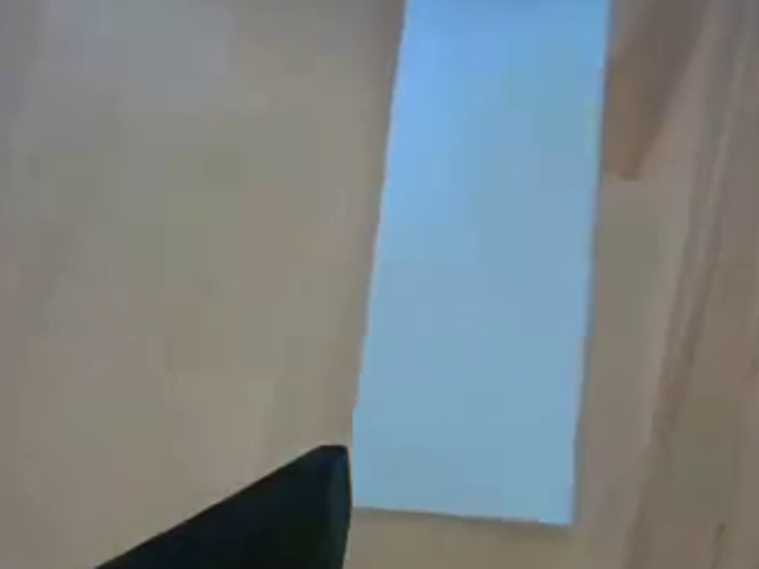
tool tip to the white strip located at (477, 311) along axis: 7.9 cm
